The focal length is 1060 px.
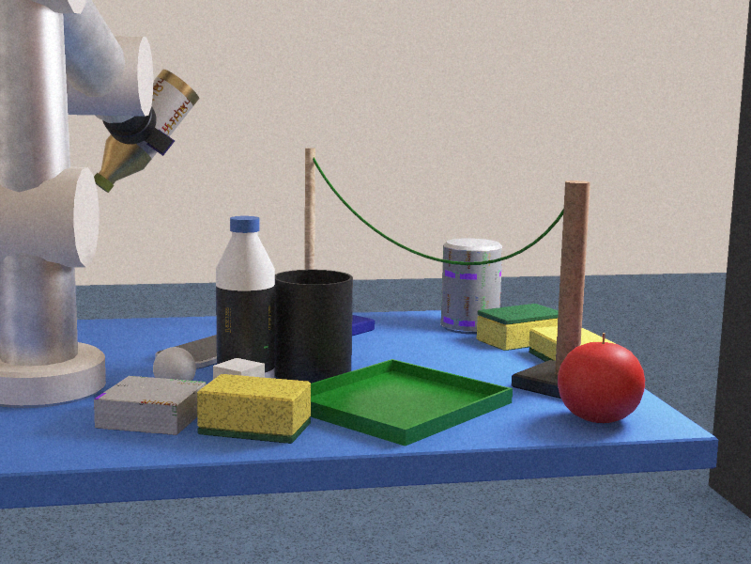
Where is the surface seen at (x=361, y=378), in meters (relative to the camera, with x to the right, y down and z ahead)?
(-0.014, 0.100, 1.106)

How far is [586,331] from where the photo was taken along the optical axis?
122.2cm

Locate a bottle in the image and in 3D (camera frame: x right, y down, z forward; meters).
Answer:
(167, 117), at (-0.296, -0.235, 1.511)

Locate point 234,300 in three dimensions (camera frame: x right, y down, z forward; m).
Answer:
(-0.141, 0.018, 1.061)

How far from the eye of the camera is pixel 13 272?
1.006 meters

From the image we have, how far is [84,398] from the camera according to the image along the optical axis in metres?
1.035

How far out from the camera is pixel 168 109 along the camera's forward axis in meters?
1.509

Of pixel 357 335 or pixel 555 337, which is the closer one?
pixel 555 337

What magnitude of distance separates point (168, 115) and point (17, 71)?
55.0 cm

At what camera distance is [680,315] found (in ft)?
16.528

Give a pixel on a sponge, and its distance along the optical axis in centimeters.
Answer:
(513, 324), 124.2 centimeters

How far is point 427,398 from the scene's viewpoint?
105.1 cm

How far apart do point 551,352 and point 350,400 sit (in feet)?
0.877

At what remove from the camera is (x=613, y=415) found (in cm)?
96.9

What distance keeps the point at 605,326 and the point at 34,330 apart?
4.014 metres

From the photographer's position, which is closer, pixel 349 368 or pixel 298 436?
pixel 298 436

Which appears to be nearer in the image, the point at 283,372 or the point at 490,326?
the point at 283,372

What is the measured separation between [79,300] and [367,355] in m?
4.161

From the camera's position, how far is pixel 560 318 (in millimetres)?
1082
